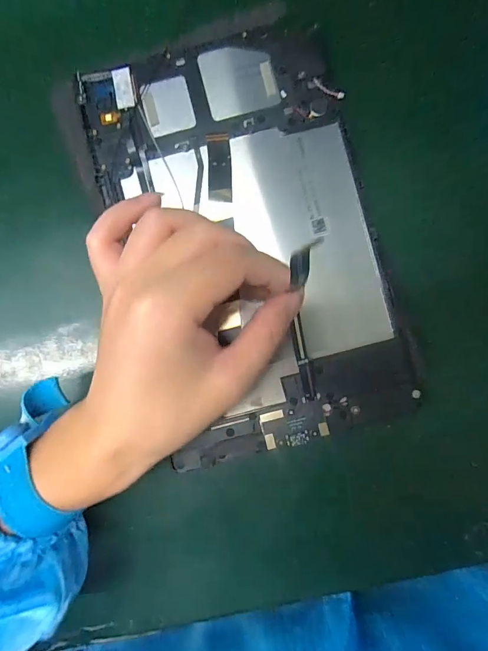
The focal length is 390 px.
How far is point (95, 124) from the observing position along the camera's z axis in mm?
229

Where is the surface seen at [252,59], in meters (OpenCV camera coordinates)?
(0.005, -0.159, 0.231)

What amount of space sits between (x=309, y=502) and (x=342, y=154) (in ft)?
0.698

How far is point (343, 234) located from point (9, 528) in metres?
0.224

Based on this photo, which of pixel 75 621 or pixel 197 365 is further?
pixel 75 621

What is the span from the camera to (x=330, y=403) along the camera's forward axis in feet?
0.732

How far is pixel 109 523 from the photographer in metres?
0.241

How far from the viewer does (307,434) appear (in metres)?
0.223

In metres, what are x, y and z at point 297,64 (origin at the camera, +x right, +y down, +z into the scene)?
(0.031, -0.154, 0.228)

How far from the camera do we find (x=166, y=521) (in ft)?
0.817

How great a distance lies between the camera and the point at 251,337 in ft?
0.584

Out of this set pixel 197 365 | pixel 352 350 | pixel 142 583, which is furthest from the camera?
pixel 142 583

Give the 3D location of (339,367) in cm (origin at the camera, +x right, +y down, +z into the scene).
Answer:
(5.5, 2.4, 22.3)

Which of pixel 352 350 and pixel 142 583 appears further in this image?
pixel 142 583

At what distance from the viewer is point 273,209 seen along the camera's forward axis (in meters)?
0.230

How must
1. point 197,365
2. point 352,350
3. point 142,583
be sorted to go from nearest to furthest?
1. point 197,365
2. point 352,350
3. point 142,583

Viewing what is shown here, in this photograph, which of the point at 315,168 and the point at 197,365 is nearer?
the point at 197,365

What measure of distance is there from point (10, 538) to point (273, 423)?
13.7 cm

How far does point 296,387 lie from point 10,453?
0.149 m

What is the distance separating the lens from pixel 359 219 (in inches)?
8.85

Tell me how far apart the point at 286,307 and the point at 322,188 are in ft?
0.281

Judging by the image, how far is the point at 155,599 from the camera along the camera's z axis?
249 mm

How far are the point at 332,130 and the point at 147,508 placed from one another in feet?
0.841
